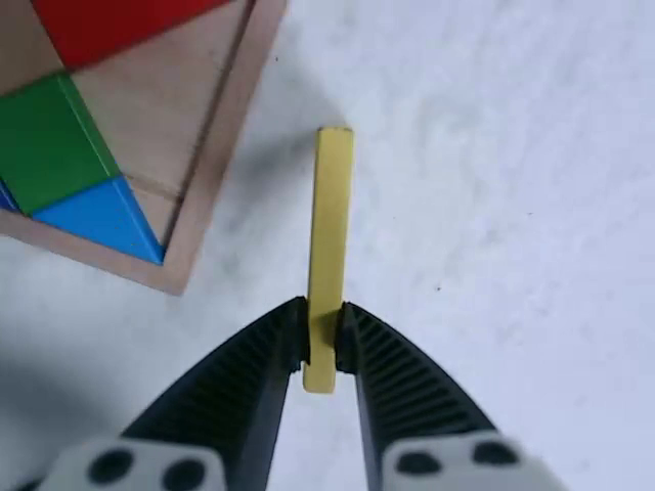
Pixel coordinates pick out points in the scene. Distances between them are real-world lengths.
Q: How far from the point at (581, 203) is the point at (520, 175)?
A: 3.0 centimetres.
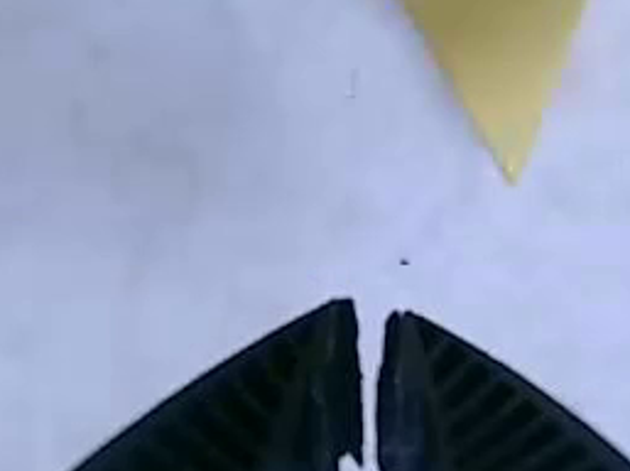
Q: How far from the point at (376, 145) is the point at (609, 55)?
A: 3.7 centimetres.
